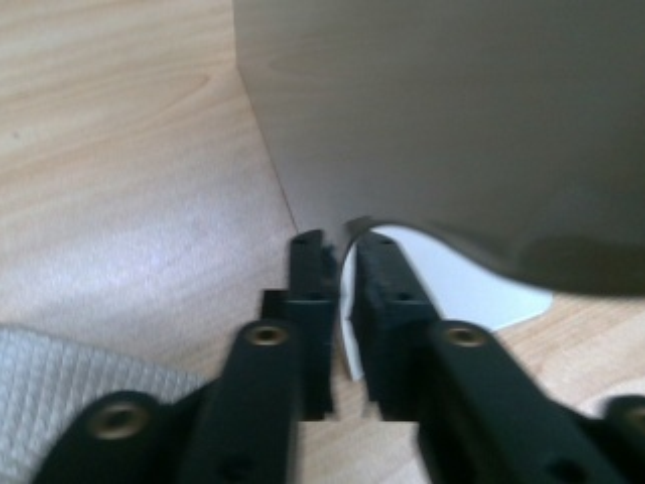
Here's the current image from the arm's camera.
### What's the depth to pixel (101, 122) (mm)? Format: JSON
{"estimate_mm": 165}

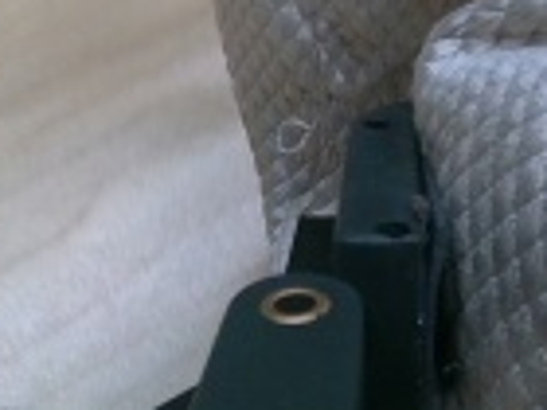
### What's the depth to pixel (252, 263) (mm)? Format: JSON
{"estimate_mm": 162}

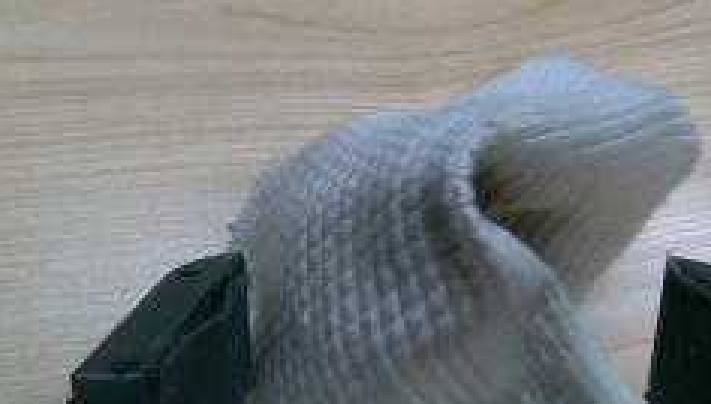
### What's the depth to pixel (155, 55) (mm)? Format: JSON
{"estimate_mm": 176}

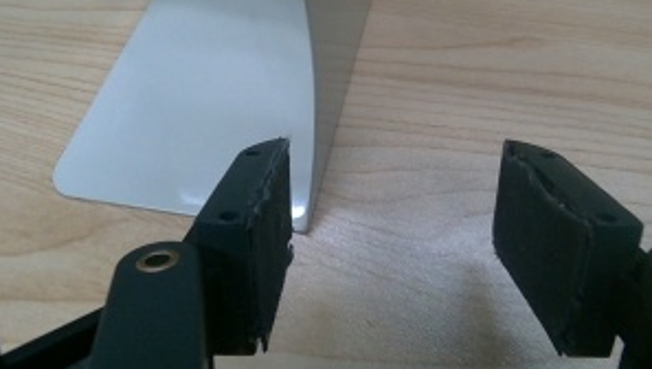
### What's the depth to pixel (604, 179) (mm)? Format: JSON
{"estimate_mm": 130}

